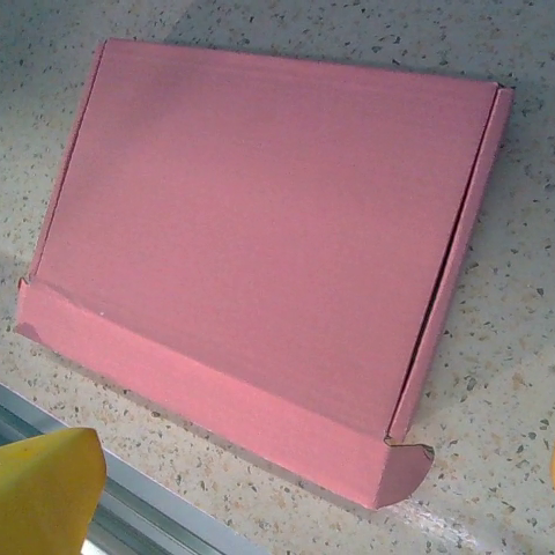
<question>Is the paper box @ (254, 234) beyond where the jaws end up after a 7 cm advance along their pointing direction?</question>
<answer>Yes</answer>
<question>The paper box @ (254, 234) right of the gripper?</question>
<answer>No</answer>
